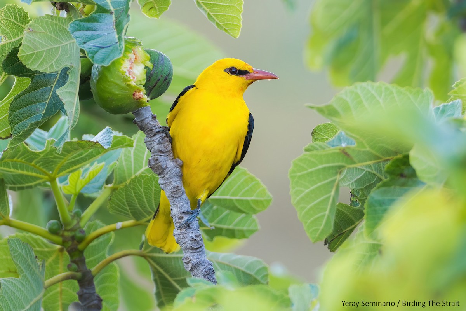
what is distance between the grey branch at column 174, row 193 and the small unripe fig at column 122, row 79 About 125 mm, straight-line.
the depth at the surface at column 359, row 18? About 971 mm from the camera.
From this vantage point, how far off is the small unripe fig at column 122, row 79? Estimated at 627 mm.
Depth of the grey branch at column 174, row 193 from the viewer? About 686 mm from the camera.
